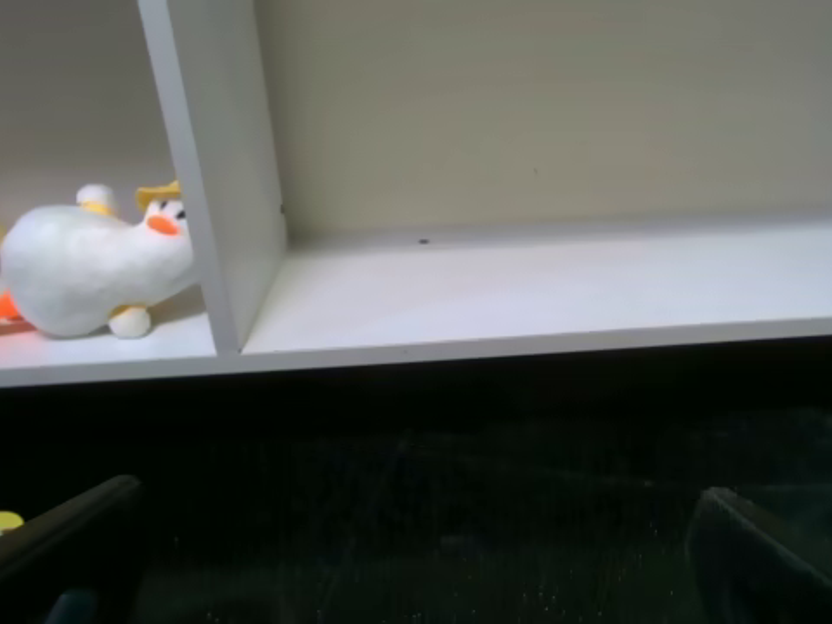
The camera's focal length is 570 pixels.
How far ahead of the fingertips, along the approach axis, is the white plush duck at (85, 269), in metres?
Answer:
Approx. 0.213m.
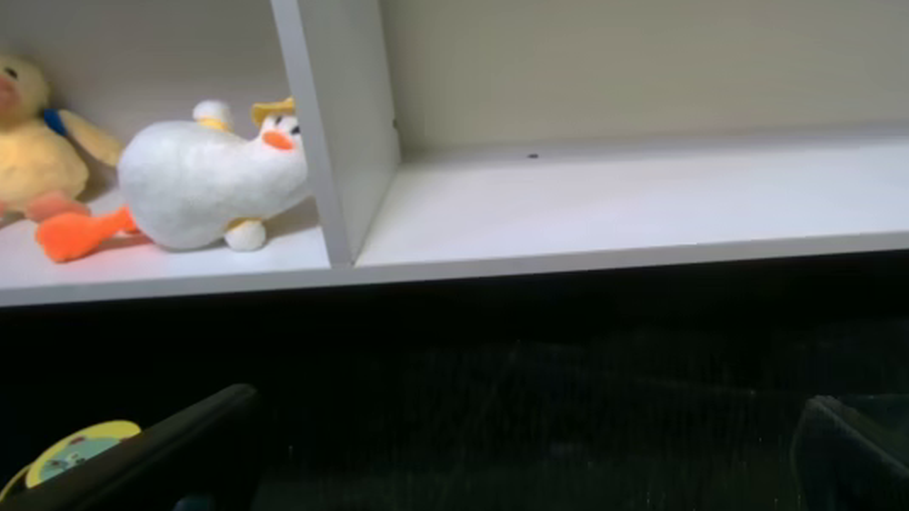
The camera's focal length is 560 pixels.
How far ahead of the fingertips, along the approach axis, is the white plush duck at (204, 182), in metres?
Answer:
Approx. 0.213m.
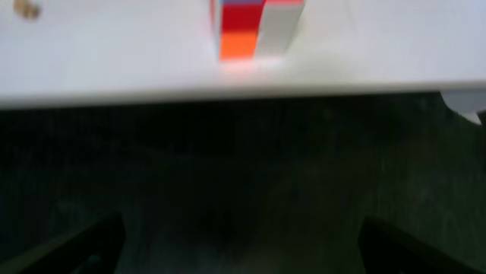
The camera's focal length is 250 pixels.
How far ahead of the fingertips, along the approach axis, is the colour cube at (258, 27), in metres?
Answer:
Approx. 0.108m.
